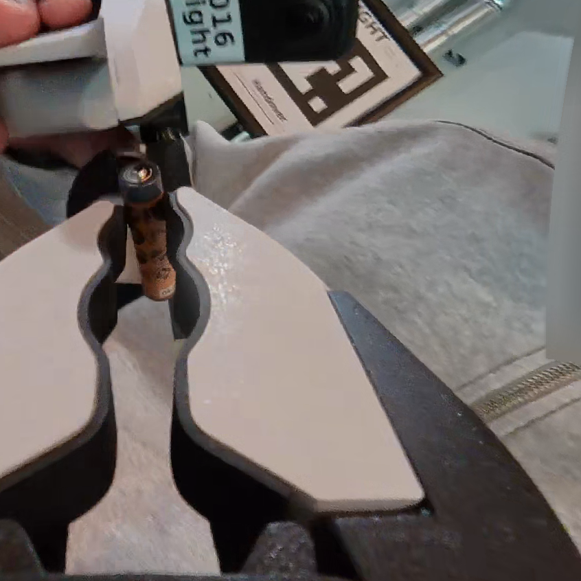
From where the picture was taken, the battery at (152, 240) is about 0.131m away.
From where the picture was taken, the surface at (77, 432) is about 0.068m away.
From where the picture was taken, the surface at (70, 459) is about 0.066m away.
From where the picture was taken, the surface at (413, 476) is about 0.074m away.
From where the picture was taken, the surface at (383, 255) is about 0.320m away.
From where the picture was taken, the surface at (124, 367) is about 0.302m away.
